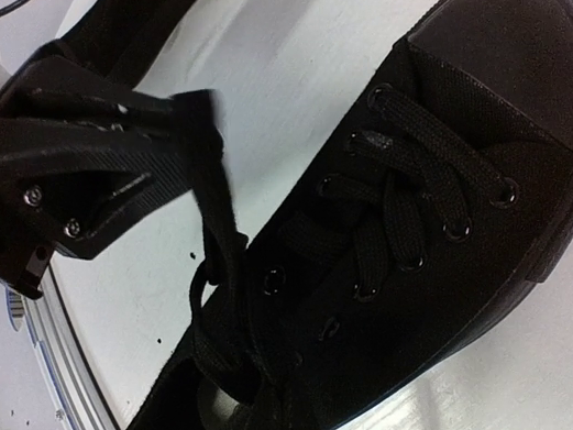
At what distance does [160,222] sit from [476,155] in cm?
20.1

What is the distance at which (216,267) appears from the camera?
121 millimetres

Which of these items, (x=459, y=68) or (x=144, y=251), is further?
(x=144, y=251)

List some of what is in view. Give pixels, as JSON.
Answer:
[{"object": "thin black lace", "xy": [210, 172]}]

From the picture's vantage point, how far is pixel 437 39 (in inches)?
3.99

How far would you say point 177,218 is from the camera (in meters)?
0.23

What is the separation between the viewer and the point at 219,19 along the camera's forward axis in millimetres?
227

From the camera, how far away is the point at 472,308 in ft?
0.34

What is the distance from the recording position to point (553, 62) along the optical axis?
82mm

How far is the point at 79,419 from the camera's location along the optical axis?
0.28 metres

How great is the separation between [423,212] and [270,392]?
63 millimetres

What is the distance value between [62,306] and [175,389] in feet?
0.86

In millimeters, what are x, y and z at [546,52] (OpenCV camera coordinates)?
(74, -45, 83)

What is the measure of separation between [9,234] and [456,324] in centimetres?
16.2

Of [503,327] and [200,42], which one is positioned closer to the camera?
[503,327]

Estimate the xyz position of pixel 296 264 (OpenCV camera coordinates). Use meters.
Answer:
(0.003, 0.015, 0.111)

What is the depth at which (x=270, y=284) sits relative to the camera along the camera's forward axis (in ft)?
0.38

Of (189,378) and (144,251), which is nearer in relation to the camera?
(189,378)
